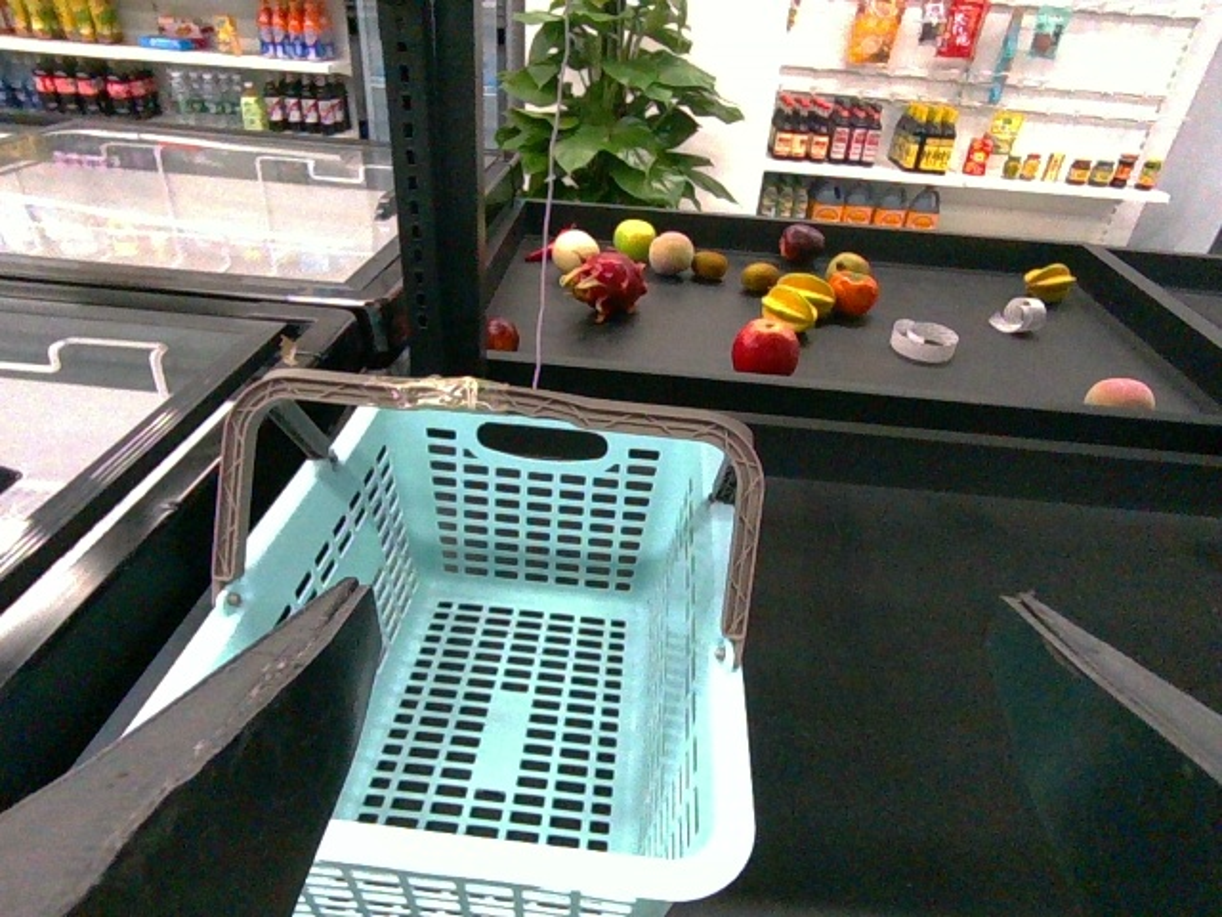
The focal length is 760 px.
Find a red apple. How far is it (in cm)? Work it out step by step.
Position in the image: (766, 348)
Edge pixels: (734, 343), (799, 348)
Span in the image = √((799 − 734)² + (348 − 343)²) = 65 px
Real span ≈ 9.1 cm
Distance = focal length × real span / span in the image = 760 × 9.1 / 65 = 106.4 cm
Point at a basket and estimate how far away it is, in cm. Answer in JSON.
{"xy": [554, 545], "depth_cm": 67.7}
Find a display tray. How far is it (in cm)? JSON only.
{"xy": [1135, 335], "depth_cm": 135.6}
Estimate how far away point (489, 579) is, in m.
0.701
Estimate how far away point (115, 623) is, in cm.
48.6
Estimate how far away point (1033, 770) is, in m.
0.092
